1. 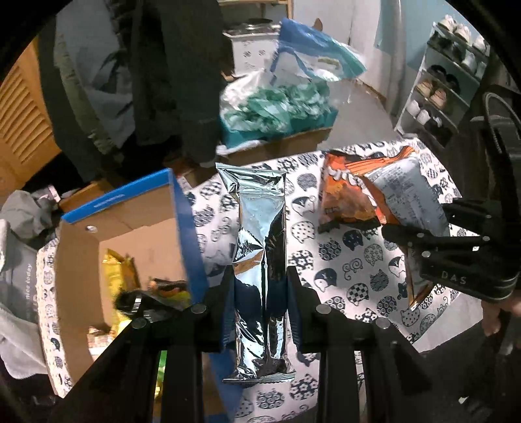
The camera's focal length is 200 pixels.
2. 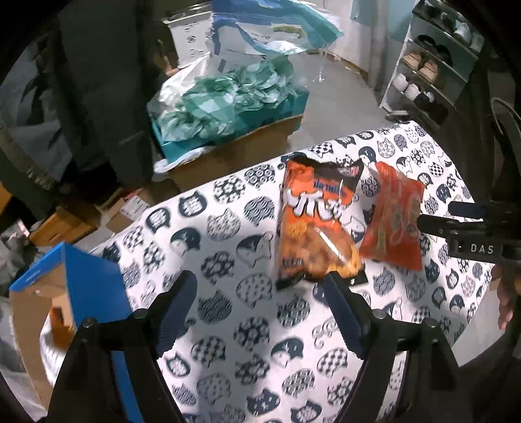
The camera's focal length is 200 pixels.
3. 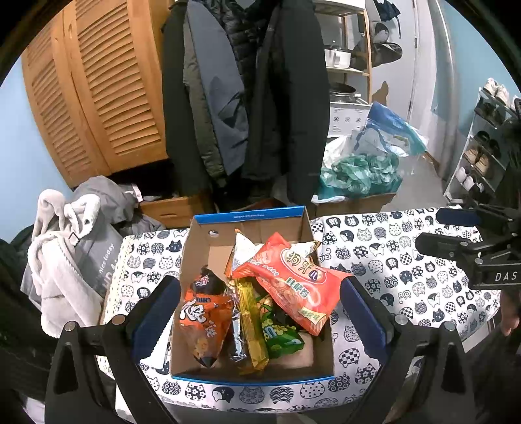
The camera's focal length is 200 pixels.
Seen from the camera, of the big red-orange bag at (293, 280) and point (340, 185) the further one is point (340, 185).
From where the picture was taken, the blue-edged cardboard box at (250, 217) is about 39 cm away.
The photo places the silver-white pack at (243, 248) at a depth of 32 cm.
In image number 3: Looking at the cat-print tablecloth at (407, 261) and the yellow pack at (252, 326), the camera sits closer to the yellow pack.
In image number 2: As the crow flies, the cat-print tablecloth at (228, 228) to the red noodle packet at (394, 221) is 22 cm.
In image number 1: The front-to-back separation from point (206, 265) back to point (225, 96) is 18 cm.
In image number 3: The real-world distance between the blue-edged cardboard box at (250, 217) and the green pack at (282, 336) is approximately 23 cm.
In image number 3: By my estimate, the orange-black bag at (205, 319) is 25 cm from the camera.
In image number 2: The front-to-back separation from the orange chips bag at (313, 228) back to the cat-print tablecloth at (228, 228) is 5 cm.
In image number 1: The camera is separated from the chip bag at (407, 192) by 13 cm.
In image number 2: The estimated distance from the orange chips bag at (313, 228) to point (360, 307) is 12 cm.
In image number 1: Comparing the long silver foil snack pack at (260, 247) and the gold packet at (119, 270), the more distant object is the gold packet.
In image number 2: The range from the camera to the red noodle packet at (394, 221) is 23 cm.
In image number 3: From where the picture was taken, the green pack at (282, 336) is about 25 cm away.
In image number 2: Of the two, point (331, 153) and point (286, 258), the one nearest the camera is point (286, 258).
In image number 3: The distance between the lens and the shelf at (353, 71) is 58 cm.
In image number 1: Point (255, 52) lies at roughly 51 cm from the camera.
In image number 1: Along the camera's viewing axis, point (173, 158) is 71 cm out.
